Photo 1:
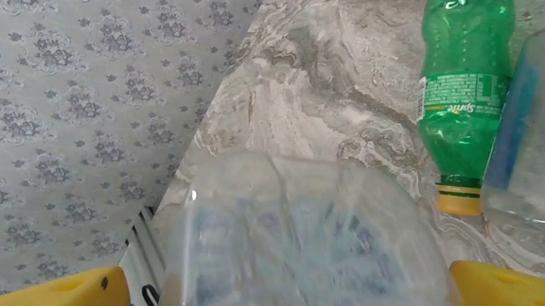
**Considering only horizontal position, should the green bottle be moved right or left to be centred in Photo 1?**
Left

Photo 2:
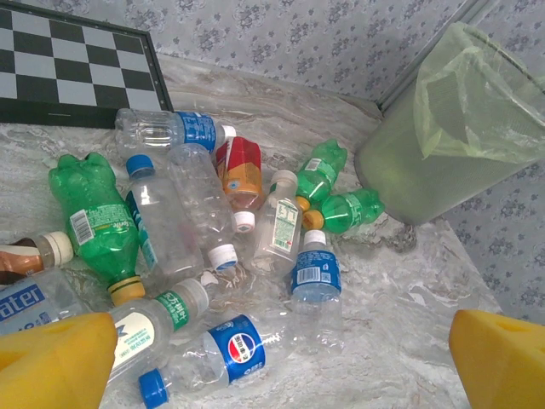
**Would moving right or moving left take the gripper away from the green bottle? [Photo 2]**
Right

